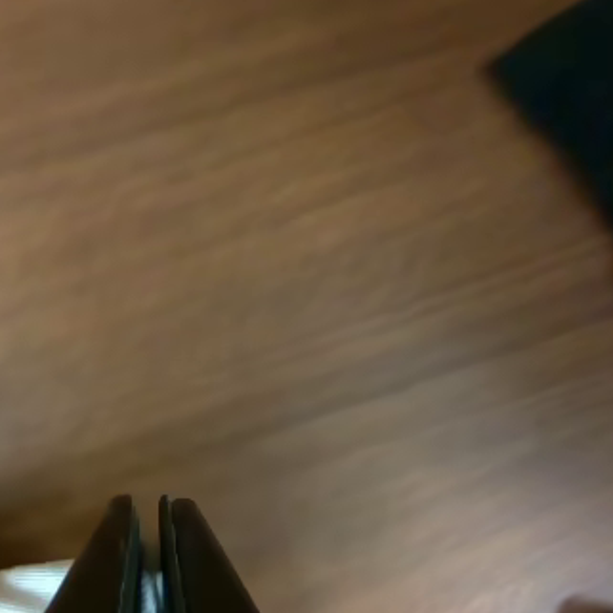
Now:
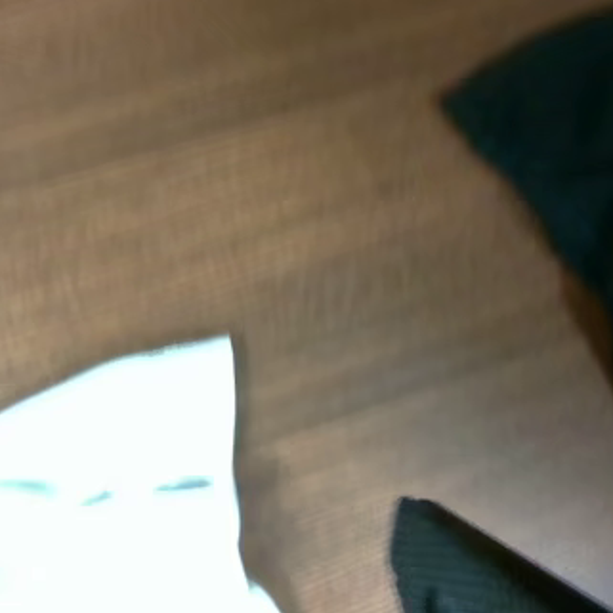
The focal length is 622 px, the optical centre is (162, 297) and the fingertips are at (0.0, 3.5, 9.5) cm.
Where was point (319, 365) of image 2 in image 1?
[364, 340]
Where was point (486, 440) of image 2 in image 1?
[533, 416]
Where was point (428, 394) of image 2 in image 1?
[479, 368]
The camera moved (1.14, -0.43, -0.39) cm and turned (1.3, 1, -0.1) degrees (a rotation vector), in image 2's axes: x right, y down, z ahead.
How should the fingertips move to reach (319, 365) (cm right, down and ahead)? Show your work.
Match in image 1: (364, 340)
Lens distortion: small
Without the rotation = (364, 340) rotated by (-1.3, -1, 0.1) degrees = (352, 354)
Parallax in x = 352 - 319 = 33 px
Pixels from centre = 352 - 162 = 190 px
Depth = (focal length × move right - pixels from centre × move ahead) / parallax = (622 × 1.14 - 190 × (-0.39)) / 33 = (709.08 - (-74.1)) / 33 = 783.18 / 33 = 23.7 cm
Right of the camera = (x - centre x) × depth / focal length = (319 - 162) × 23.7 / 622 = 6.0 cm
Down from the camera = (y - centre y) × depth / focal length = (365 - 297) × 23.7 / 622 = 2.6 cm
Offset = (right, down, depth) - fingertips = (6.0, 2.6, 23.7) - (0.0, 3.5, 9.5) = (6.0, -0.9, 14.2) cm
Would closing now pinch that exact spot? no
